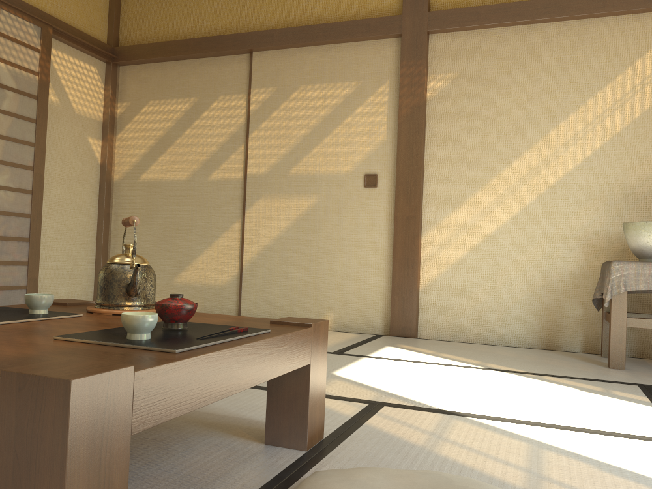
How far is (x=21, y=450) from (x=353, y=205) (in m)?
3.72

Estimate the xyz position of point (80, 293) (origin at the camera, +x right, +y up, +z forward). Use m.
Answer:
(-2.13, -0.43, 5.01)

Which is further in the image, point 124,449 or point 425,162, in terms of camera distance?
point 425,162

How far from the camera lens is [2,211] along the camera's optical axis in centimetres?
415

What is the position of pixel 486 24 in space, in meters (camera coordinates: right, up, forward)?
(1.12, 1.54, 4.05)

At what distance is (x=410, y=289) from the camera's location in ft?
13.6

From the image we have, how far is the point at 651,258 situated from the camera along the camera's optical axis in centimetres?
326

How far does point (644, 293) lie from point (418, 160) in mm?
1712

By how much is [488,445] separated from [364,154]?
2.99 metres

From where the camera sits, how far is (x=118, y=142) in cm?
526

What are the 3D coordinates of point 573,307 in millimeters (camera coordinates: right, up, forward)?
(1642, -418, 3838)

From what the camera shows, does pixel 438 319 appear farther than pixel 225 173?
No

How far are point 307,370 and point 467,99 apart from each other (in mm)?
3088

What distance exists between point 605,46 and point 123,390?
397 centimetres

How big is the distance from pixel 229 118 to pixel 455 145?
191 centimetres

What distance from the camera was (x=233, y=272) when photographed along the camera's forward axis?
4.79m

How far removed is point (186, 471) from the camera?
1.40m

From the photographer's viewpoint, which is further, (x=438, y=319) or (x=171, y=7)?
(x=171, y=7)

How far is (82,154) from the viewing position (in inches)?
196

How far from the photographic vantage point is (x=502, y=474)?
147cm

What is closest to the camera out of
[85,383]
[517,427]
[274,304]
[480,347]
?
[85,383]

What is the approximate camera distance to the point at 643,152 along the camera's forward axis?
147 inches

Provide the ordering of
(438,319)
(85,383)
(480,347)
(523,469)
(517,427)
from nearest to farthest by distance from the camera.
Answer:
(85,383) < (523,469) < (517,427) < (480,347) < (438,319)
